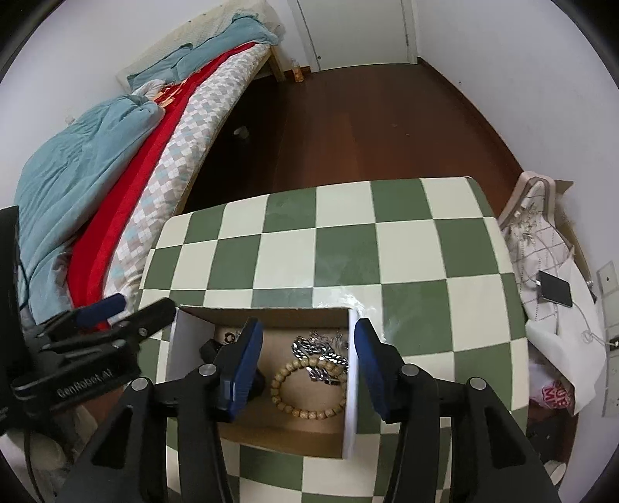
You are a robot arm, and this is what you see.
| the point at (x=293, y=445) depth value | 16 cm. |
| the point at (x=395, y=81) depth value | 126 cm. |
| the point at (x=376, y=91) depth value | 123 cm. |
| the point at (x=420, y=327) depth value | 22 cm. |
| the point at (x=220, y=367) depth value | 8 cm. |
